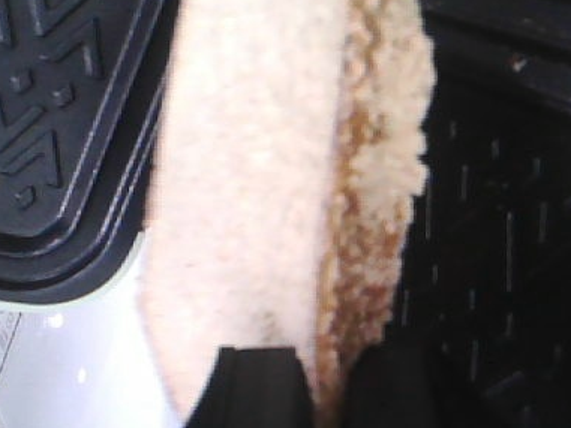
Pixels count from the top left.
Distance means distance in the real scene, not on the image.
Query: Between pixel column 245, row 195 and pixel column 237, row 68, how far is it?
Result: 0.8 inches
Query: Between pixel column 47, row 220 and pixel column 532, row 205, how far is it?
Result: 5.5 inches
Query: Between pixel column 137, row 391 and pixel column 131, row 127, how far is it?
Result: 7.4 inches
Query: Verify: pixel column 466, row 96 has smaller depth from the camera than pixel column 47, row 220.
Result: yep
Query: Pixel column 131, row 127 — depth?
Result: 8.8 inches
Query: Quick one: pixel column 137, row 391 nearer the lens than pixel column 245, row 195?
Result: nope
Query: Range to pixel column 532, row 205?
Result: 6.5 inches
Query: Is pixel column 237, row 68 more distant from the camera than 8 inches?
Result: nope
